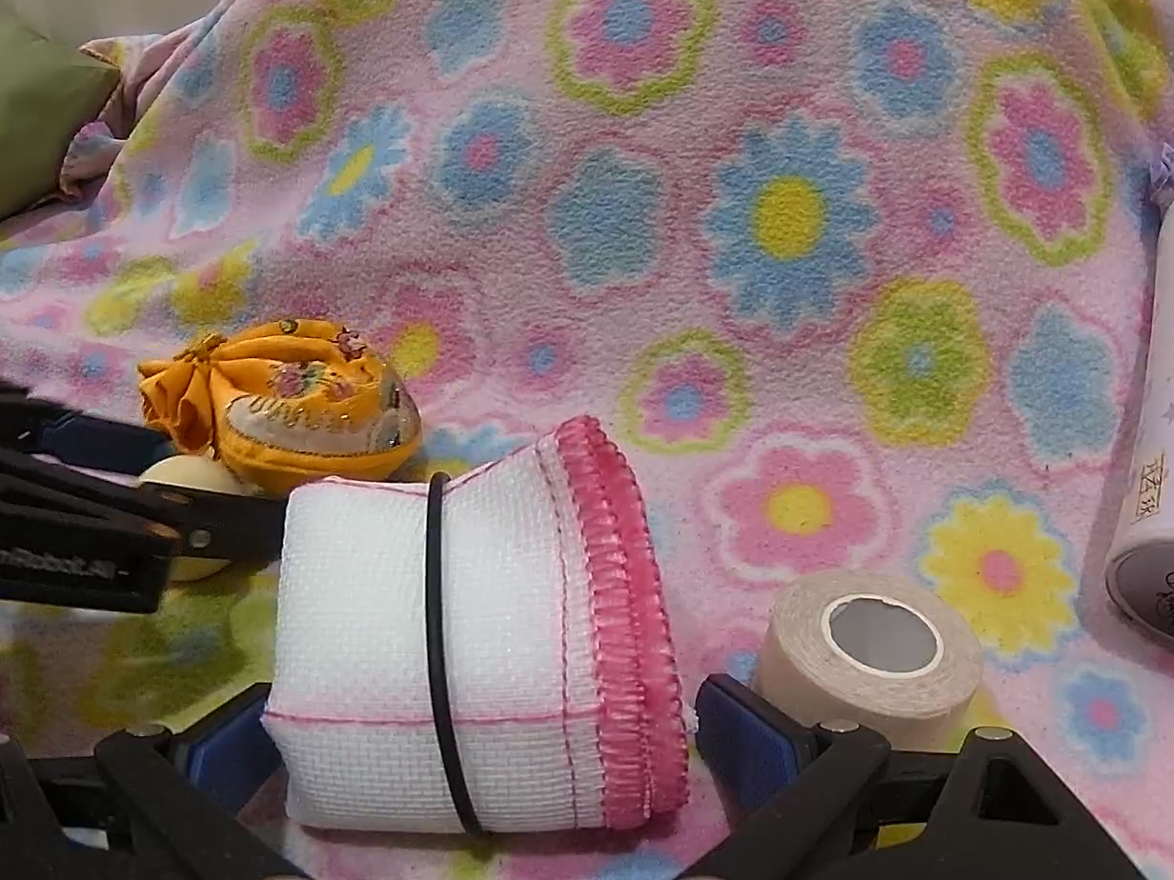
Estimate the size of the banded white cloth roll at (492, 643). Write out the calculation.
True span ≈ 6.5 cm
Edge pixels: (273, 684), (664, 612)
Span in the image = sqrt((664 - 273)^2 + (684 - 612)^2) = 398 px
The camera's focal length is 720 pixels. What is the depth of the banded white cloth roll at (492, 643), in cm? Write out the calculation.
Depth = focal length * true span / span in the image = 720 * 6.5 / 398 = 11.8 cm
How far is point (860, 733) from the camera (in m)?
0.087
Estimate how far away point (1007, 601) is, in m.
0.158
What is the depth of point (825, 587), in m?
0.141
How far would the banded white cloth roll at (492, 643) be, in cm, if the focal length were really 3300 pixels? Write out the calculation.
Depth = focal length * true span / span in the image = 3300 * 6.5 / 398 = 53.9 cm
